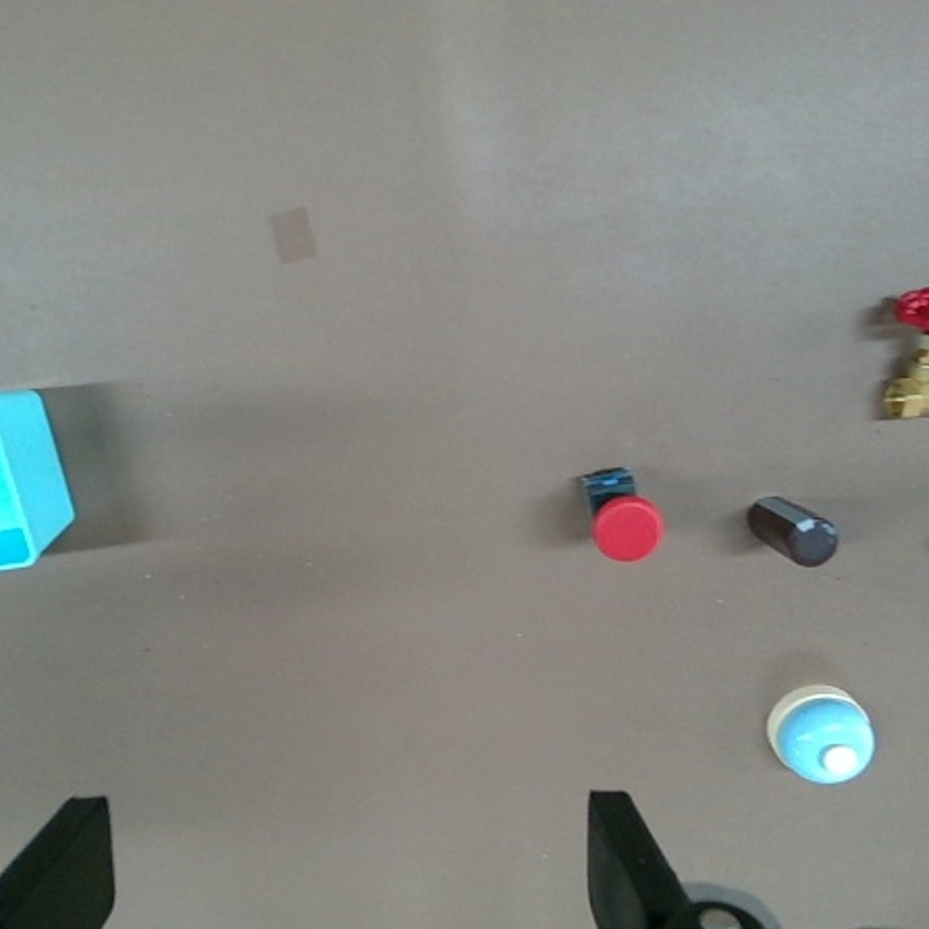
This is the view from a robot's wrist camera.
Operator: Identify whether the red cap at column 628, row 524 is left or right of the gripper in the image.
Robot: right
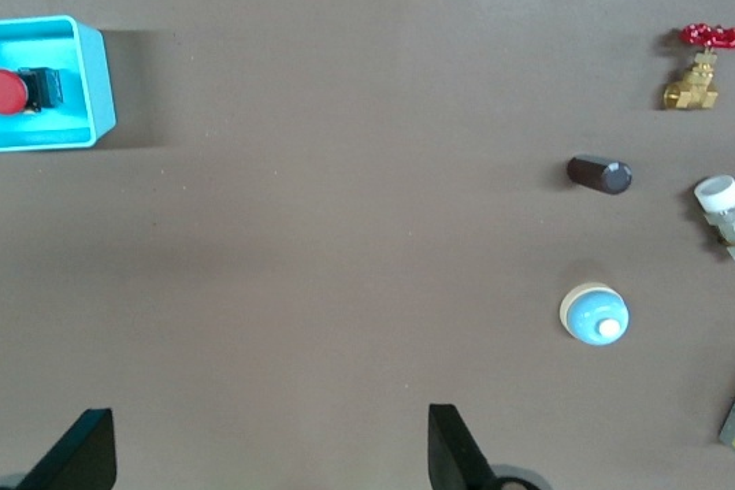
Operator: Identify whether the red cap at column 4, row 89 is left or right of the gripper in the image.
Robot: left
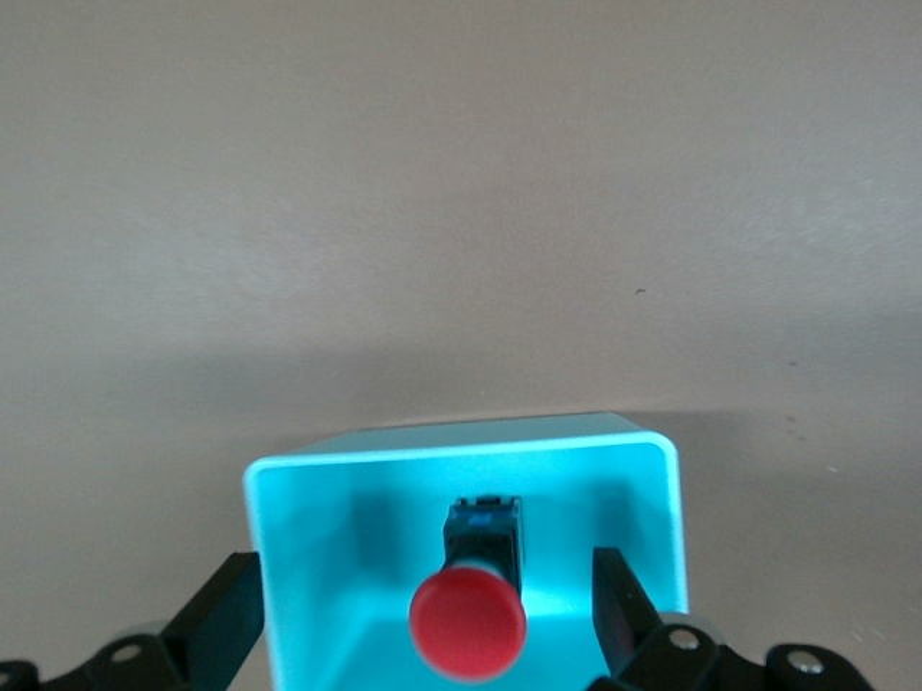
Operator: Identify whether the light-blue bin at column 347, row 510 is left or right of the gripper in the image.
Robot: left
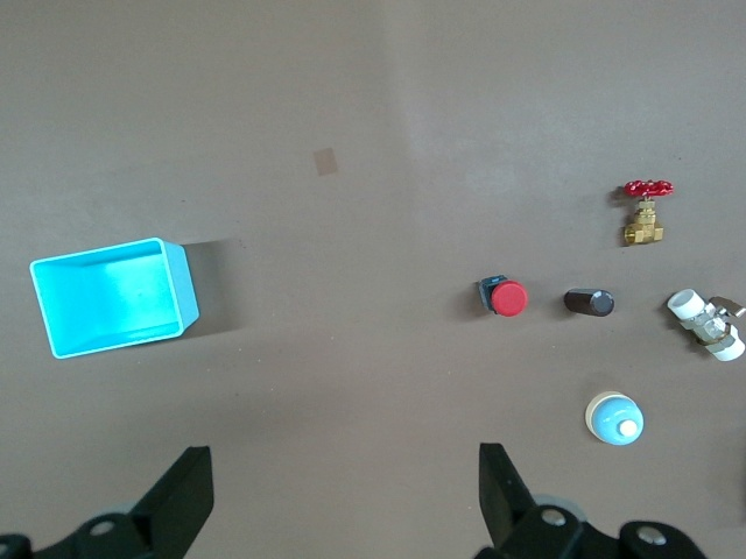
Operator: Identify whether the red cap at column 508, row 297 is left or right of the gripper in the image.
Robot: right
